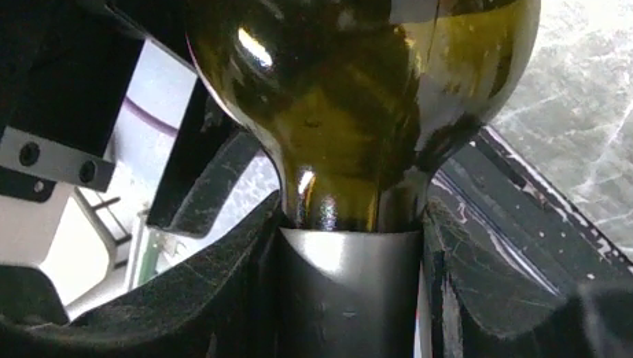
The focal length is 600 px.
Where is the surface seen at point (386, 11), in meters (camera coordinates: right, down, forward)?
(0.011, -0.027, 0.094)

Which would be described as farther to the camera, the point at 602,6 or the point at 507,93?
the point at 602,6

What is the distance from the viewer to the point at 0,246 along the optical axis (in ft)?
0.508

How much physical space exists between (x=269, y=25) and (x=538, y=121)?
301 mm

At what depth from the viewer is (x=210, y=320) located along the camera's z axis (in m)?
0.078

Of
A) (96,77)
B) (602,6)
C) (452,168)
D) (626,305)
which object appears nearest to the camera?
(626,305)

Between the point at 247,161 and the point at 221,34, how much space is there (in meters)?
0.083

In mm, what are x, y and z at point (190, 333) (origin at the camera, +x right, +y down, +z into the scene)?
(-14, 17, 71)

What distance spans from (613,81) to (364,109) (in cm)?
27.0

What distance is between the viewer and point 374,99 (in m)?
0.100

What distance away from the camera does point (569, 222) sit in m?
0.377

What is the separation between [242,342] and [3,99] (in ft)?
0.245

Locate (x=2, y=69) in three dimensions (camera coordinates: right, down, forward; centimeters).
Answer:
(-6.3, -2.2, 12.6)

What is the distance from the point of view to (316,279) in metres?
0.112

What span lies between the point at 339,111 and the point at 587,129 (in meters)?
0.285

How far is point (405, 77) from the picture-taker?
0.323 feet

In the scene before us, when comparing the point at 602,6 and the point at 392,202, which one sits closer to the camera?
the point at 392,202

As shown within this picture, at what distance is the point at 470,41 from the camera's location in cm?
9.8

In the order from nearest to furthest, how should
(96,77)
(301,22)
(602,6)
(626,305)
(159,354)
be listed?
(626,305)
(159,354)
(301,22)
(96,77)
(602,6)

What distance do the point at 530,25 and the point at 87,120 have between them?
0.120 metres

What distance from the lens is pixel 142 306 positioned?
80mm

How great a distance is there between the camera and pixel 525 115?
367 millimetres

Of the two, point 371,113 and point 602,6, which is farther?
point 602,6
